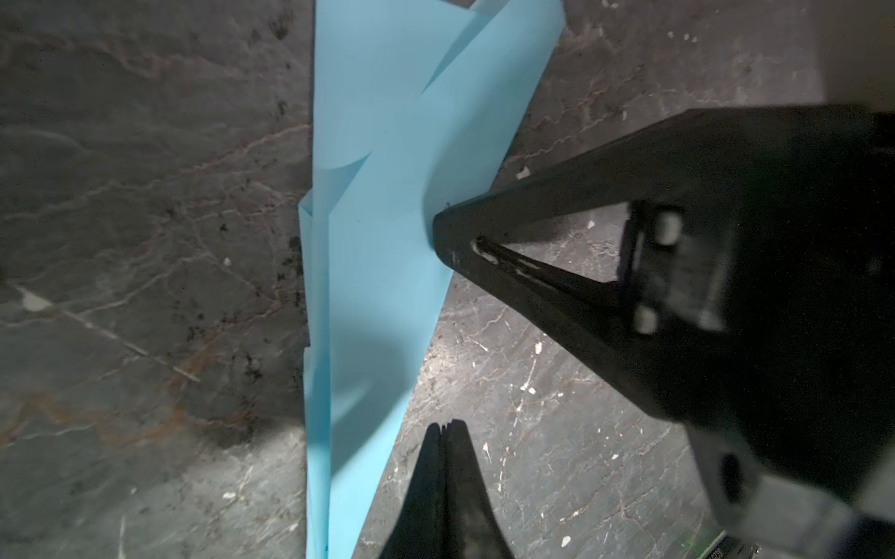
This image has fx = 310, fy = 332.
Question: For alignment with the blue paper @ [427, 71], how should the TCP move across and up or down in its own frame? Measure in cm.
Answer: Go 0.5 centimeters to the left and 9.4 centimeters up.

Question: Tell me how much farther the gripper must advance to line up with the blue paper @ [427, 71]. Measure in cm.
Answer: That'd be 5.2 centimeters.

